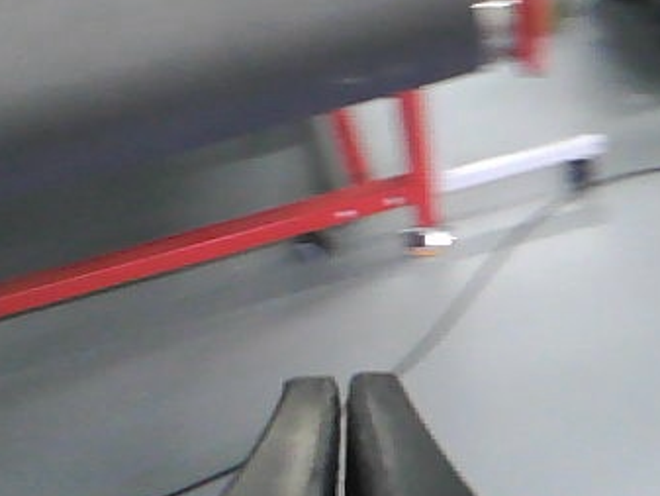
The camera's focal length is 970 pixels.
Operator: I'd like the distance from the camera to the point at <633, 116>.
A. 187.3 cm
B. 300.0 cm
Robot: A
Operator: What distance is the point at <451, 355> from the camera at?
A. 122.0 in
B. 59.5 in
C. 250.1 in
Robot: B
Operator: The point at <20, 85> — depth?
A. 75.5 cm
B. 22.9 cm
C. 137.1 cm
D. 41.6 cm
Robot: A
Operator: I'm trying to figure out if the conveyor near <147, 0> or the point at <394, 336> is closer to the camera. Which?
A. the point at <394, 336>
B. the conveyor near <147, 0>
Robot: B
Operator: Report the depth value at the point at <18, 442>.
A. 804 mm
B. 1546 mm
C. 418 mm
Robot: B
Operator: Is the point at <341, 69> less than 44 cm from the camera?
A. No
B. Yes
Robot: A
